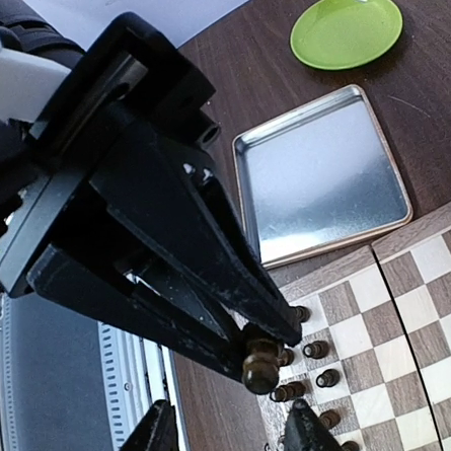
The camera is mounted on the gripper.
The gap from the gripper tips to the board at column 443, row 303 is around 21.5 cm.
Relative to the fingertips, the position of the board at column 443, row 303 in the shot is higher.
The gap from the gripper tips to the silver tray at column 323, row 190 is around 28.3 cm.
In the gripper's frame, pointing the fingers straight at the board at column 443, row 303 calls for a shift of 16.8 cm to the right and 5.5 cm down.
